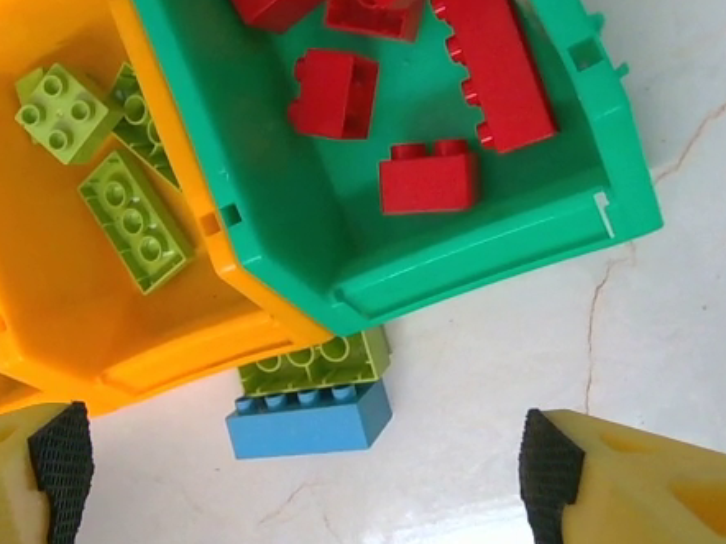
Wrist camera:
[request] If I tell a helper to swap the lime green lego located at x=138, y=222 with the blue lego located at x=342, y=418, in which direction would they carry the blue lego located at x=342, y=418 across the image, right or left? Format: JSON
[reply] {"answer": "left"}
[request] Moving from the blue lego located at x=342, y=418 to the lime green lego located at x=138, y=222, does the horizontal pixel coordinate increase? Format: JSON
[reply] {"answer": "no"}
